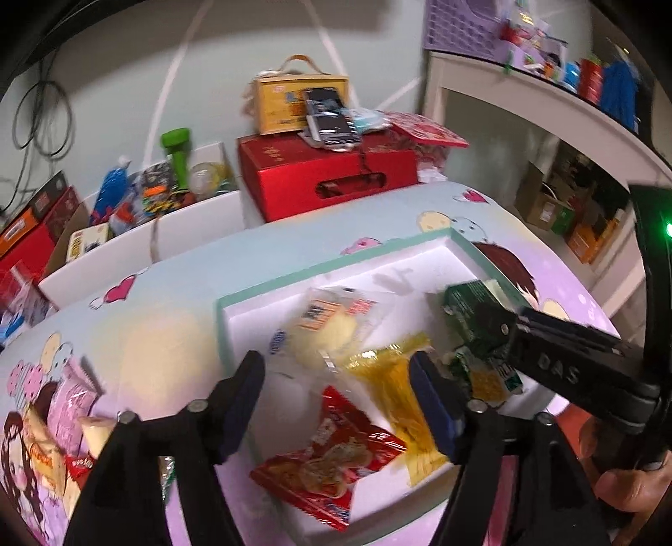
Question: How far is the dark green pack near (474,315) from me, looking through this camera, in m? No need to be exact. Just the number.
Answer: 0.19

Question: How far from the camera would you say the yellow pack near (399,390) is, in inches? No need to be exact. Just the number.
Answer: 7

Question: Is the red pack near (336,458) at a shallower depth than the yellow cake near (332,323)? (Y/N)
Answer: Y

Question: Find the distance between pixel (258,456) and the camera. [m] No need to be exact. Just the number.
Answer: 0.16

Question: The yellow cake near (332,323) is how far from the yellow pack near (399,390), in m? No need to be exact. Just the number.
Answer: 0.07

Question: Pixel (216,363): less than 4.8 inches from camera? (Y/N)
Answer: N

